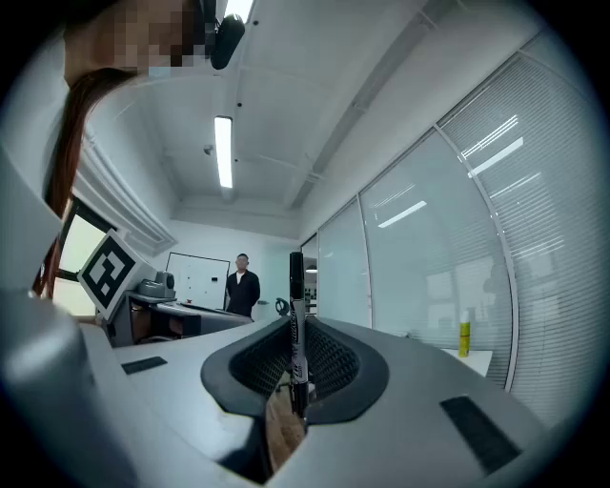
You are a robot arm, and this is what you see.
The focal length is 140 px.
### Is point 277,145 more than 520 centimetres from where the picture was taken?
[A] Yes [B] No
B

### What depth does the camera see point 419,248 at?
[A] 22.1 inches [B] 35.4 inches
B

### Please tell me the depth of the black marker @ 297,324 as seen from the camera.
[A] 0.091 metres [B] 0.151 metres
A

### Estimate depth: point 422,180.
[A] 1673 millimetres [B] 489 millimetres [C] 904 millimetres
C

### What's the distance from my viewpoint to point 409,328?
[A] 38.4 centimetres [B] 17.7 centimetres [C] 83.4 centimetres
C

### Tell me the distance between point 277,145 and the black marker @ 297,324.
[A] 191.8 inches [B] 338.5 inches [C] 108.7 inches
C

